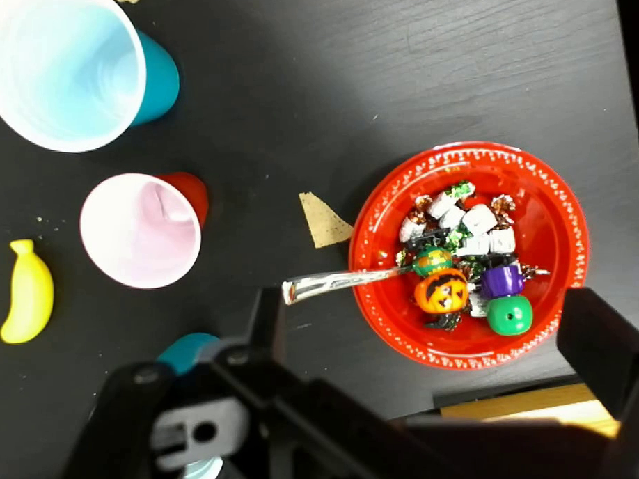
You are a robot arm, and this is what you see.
How wide must the gripper open to fit around the green ball seen at x=510, y=314 in mm?
I'd say 32 mm.

Find the distance between the green ball seen at x=510, y=314 and the camera. Answer in mm.
The camera is 384 mm from the green ball seen at x=510, y=314.

